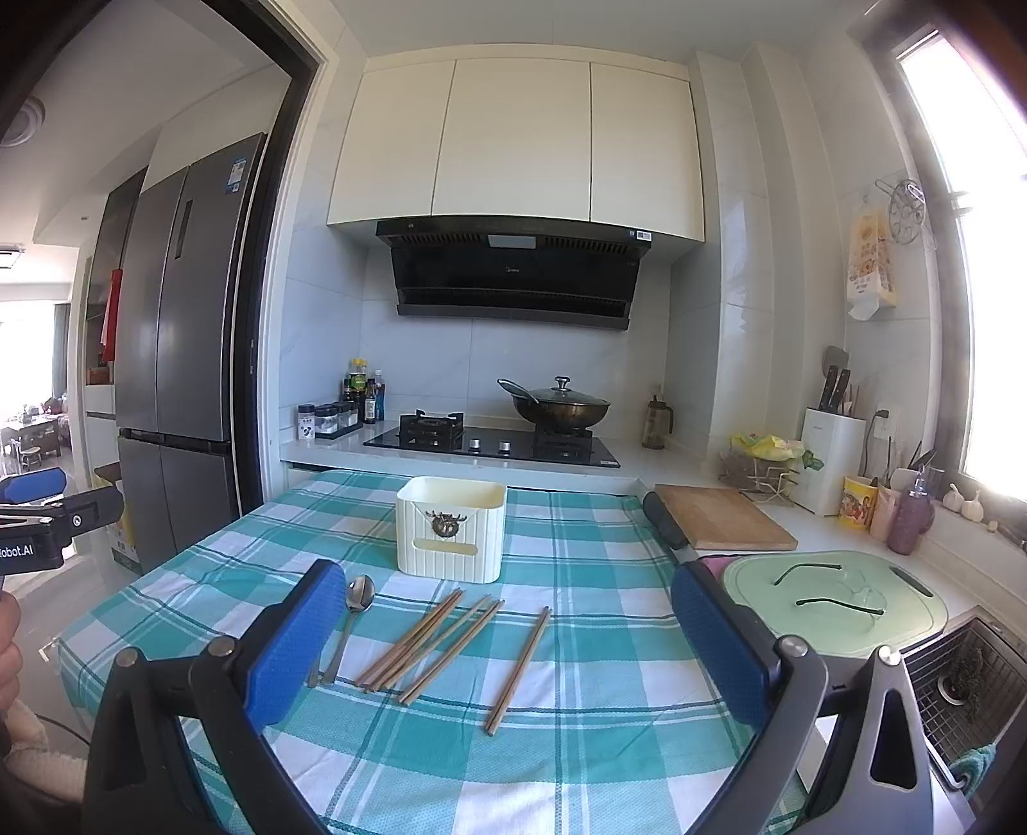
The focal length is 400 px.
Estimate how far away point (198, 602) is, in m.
0.385
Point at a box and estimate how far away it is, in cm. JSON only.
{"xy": [450, 523], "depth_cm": 54.4}
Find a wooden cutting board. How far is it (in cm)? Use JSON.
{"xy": [718, 520], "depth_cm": 64.1}
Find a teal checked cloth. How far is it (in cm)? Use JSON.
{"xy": [618, 735], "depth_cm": 29.0}
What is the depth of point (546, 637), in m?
0.449
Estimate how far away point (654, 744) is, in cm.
27.2
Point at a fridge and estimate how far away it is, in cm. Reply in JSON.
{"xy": [172, 358], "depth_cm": 96.0}
